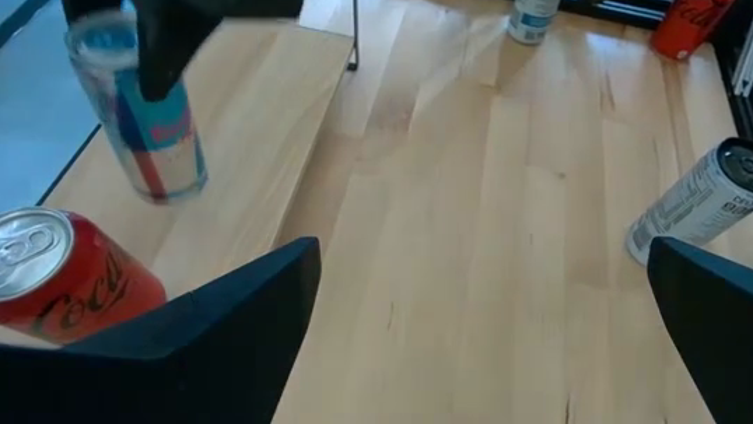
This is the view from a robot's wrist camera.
Prompt: In which lateral direction, left or right, does the blue can at <149, 125> sit relative to the gripper?
Response: left

Prompt: Find the depth of the silver lid at <28, 232>. I need it in centimetres. Leave out the unit.
Response: 24

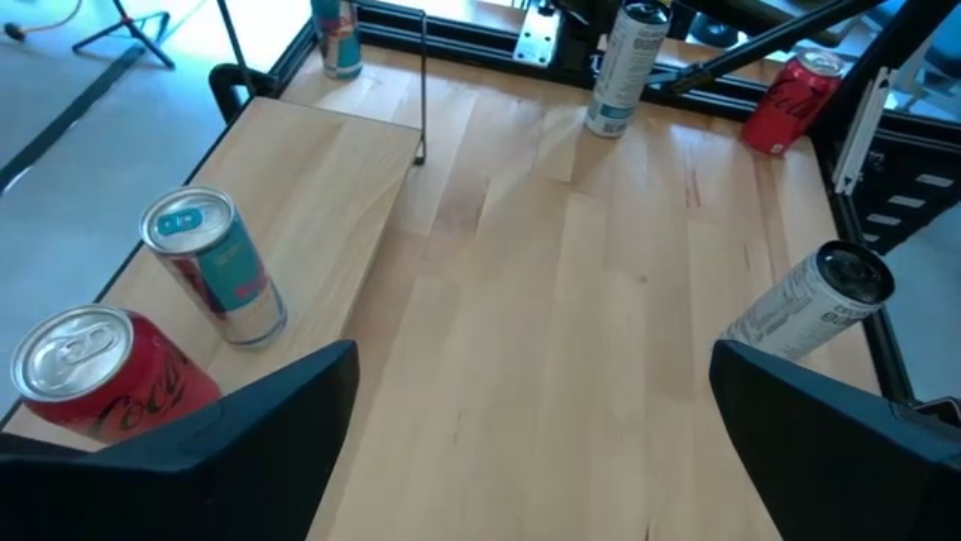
Prompt: In which lateral direction, left or right, does the silver lid at <71, 352> sit relative to the gripper?
Response: left

Prompt: Find the depth of the silver lid at <71, 352>. I need it in centimetres. Leave out the unit.
Response: 24

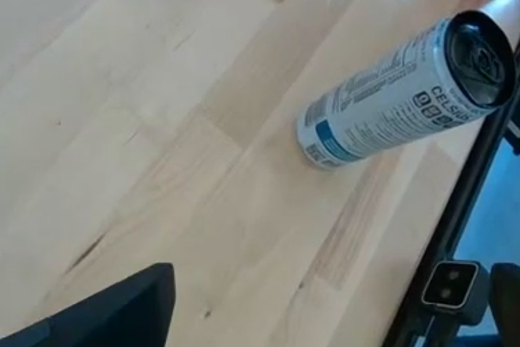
Prompt: In which lateral direction, left or right, does the can at <440, 83> sit relative to the gripper?
Response: right

Prompt: Find the depth of the can at <440, 83>. I need it in centimetres. Leave out the unit.
Response: 23

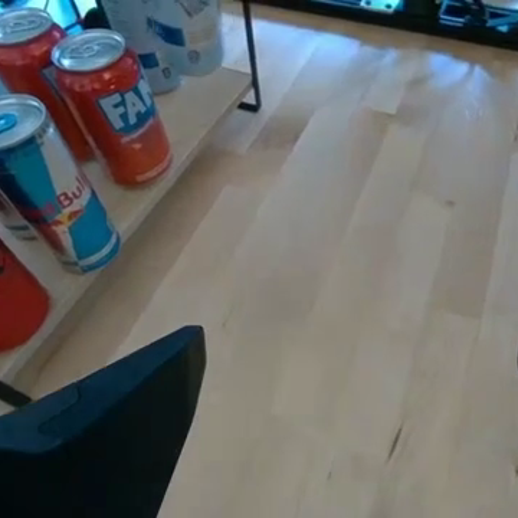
Prompt: In which lateral direction, left or right, does the red can at <101, 81> sit relative to the gripper?
Response: left

Prompt: Find the depth of the red can at <101, 81>. I need it in centimetres. Leave out the unit.
Response: 34

